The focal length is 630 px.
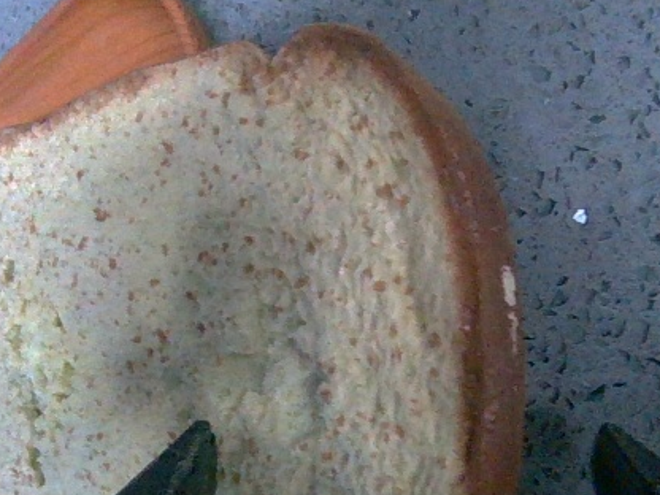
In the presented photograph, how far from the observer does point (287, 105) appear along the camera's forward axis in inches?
3.81

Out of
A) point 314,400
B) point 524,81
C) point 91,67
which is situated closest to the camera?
point 314,400

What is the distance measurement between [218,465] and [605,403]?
0.210 feet

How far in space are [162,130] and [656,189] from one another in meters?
0.085

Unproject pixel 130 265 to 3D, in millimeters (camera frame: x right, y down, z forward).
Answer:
(-37, 4, 119)

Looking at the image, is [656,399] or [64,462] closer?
[656,399]

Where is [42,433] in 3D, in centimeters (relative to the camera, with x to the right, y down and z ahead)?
(-6.2, 4.0, 13.5)

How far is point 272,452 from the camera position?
3.75 inches

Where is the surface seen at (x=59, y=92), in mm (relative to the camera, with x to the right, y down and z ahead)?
(-76, -43, 183)

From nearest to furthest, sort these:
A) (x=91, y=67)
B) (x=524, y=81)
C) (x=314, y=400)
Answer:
1. (x=314, y=400)
2. (x=524, y=81)
3. (x=91, y=67)

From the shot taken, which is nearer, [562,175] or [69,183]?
[562,175]

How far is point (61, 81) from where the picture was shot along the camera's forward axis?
0.182 m

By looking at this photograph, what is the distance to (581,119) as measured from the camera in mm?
109

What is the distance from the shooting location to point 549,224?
109 millimetres

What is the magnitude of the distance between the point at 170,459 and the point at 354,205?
43 millimetres

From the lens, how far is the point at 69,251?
13.3 centimetres

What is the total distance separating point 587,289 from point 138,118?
0.086 m

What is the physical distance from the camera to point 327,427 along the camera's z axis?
0.290 feet

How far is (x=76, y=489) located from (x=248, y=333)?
2.28 inches

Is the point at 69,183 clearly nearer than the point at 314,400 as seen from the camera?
No

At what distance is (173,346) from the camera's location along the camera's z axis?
11.0cm

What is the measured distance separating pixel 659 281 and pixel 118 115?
10.1cm

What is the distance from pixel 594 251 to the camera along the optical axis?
0.345 ft
